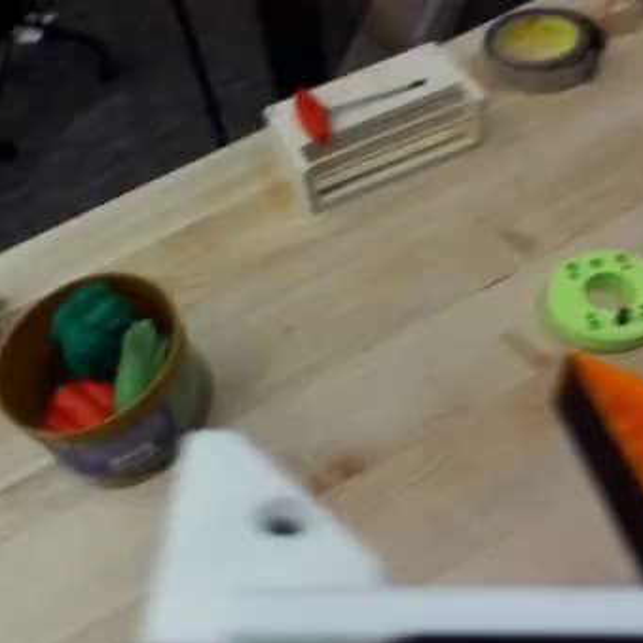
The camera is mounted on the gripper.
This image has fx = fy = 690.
Relative to the camera, the dark green toy vegetable sits at a depth of 49 cm.
The estimated width of the dark green toy vegetable is 6 cm.
